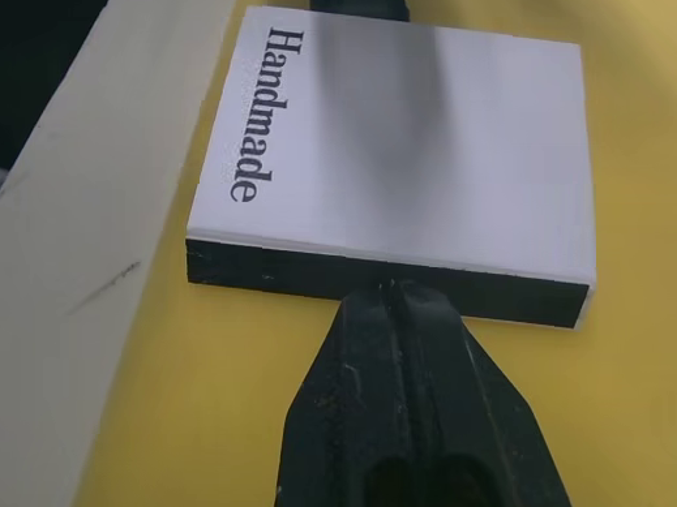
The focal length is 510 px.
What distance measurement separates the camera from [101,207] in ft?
0.438

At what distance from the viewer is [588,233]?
10.1 cm

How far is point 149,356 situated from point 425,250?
57 millimetres

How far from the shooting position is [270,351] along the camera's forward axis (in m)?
0.096

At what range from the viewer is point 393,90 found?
4.40 inches

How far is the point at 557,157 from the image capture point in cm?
10.8

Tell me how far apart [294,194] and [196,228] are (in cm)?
2.0

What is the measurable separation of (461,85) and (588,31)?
7.7cm

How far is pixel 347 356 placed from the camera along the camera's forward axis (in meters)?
0.068

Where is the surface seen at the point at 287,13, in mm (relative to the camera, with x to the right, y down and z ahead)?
(-12, -56, 120)

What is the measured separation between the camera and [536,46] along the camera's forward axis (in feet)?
0.402

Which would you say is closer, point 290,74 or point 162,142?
point 290,74

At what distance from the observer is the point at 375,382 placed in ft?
0.212

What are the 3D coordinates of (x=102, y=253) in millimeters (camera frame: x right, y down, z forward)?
(-57, 0, 125)

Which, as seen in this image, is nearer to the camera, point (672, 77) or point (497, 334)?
point (497, 334)

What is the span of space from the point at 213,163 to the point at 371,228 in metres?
0.034

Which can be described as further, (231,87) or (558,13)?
(558,13)

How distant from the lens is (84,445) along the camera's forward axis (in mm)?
103

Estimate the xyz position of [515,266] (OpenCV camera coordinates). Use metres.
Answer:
(0.033, 0.002, 0.097)

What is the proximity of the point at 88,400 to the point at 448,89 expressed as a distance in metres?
0.102

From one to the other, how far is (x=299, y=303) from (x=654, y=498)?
0.241ft
